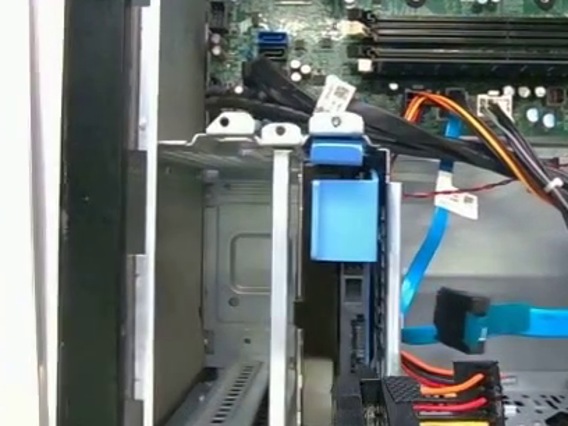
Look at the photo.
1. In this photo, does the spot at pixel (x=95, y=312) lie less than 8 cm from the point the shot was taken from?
no
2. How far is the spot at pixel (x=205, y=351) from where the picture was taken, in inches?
13.4 in
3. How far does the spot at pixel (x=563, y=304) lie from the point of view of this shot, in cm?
32.2 cm
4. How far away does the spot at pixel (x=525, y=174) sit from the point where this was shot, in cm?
25.5 cm
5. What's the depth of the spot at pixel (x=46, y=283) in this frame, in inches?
14.1 in
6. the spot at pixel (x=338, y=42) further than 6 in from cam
yes
